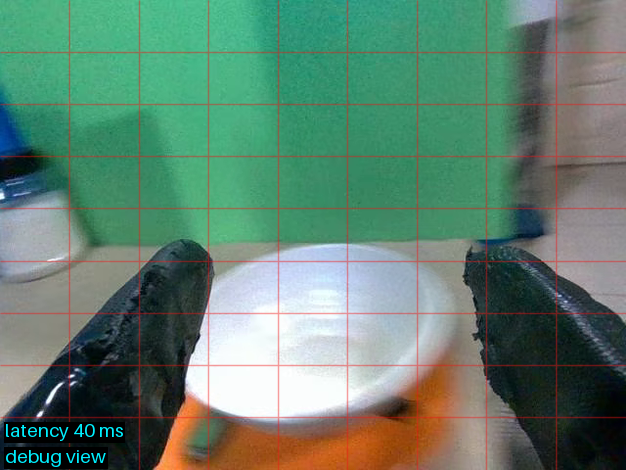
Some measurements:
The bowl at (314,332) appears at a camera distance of two hundred eighty-eight millimetres.
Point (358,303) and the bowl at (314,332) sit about forty millimetres from each other.
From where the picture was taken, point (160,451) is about seventy-two millimetres away.
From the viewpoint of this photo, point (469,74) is three hundred forty-six millimetres away.
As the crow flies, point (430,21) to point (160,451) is three hundred sixty-eight millimetres.
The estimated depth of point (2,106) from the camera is five hundred thirty-eight millimetres.
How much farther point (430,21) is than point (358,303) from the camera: fifty-eight millimetres.
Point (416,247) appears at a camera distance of four hundred twenty-three millimetres.
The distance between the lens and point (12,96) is five hundred twenty-two millimetres.
